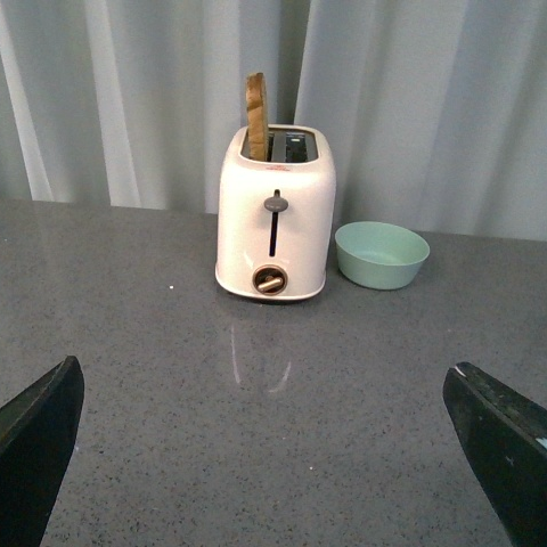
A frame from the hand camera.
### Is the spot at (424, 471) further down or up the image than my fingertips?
The spot at (424, 471) is further down in the image.

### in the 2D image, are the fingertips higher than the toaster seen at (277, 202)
No.

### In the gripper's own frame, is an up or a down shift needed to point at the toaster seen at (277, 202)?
Go down.

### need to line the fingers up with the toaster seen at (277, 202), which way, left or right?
For the toaster seen at (277, 202), it's right.

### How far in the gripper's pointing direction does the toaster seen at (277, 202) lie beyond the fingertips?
Looks like 346 mm.

